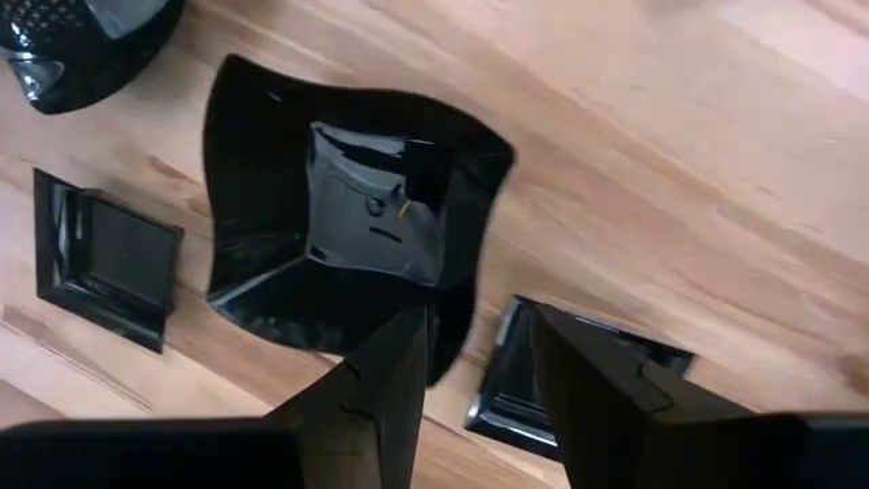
**Question:** sideways + vertical offset from gripper axis to the small square black plate located at 513,370
**Answer:** 17mm to the right and 48mm down.

**Question:** Which way, and how far, should the hand shift sideways to be centered on the wavy-edged glossy black dish located at 345,223?
**Answer:** 45mm to the left.

